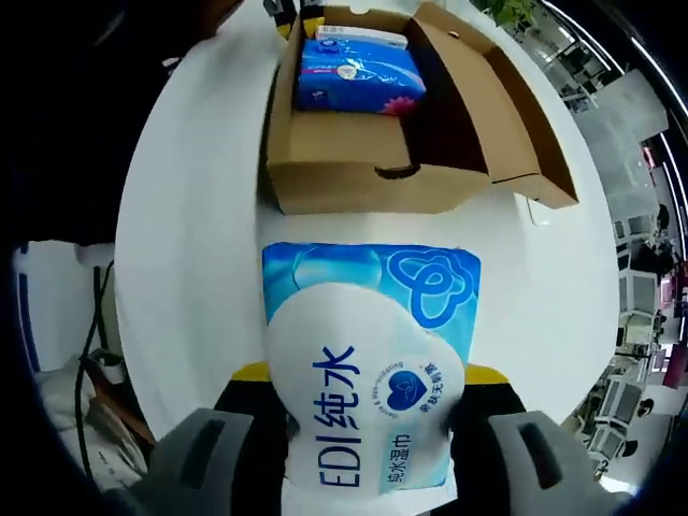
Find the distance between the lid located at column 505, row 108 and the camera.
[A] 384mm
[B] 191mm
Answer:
[B]
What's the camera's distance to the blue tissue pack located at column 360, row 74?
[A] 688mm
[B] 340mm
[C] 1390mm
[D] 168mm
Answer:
[D]
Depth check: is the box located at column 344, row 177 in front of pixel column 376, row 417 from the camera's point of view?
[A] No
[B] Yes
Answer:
[A]
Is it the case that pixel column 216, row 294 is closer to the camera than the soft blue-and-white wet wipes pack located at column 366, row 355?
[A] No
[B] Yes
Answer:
[A]
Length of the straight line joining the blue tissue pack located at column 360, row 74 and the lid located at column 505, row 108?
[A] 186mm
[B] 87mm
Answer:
[A]
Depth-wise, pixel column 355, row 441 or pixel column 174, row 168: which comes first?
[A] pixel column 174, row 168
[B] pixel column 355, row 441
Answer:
[B]
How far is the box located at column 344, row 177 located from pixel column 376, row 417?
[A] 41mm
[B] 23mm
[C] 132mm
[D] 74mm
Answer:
[C]
